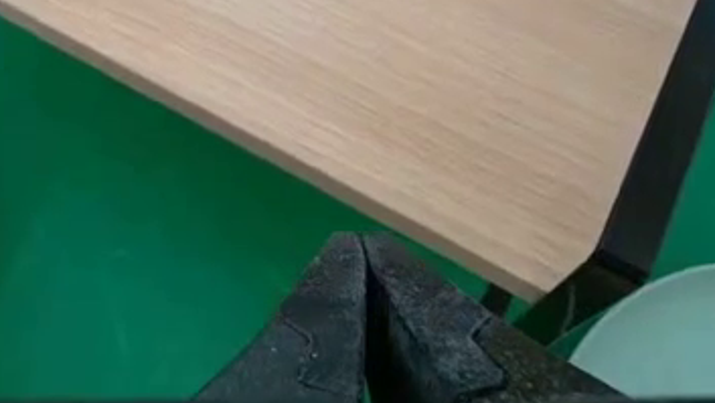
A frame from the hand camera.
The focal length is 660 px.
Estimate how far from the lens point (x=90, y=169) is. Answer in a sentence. It's 320 millimetres away.
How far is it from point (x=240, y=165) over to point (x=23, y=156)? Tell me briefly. roughly 111 millimetres
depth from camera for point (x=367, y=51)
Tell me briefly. Estimated at 184 millimetres.
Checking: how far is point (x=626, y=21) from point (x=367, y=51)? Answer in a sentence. It comes to 77 millimetres.
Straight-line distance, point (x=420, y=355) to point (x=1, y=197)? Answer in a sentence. It comes to 303 millimetres.
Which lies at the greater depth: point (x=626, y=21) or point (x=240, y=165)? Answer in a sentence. Point (x=240, y=165) is further.
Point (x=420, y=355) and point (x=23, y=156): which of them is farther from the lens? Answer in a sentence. Point (x=23, y=156) is deeper.
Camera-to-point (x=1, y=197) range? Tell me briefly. Roughly 311 millimetres from the viewpoint.
